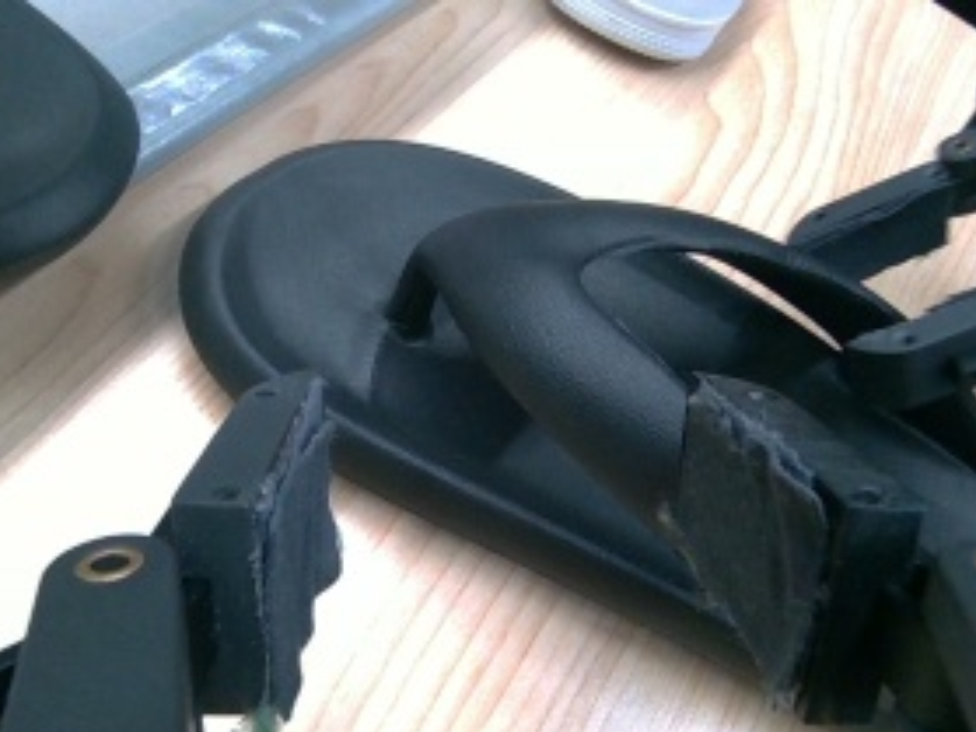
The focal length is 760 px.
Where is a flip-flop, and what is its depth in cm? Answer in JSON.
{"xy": [515, 327], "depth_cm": 15.6}
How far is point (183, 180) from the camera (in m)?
0.219
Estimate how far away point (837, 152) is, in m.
0.312
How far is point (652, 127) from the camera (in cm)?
28.7
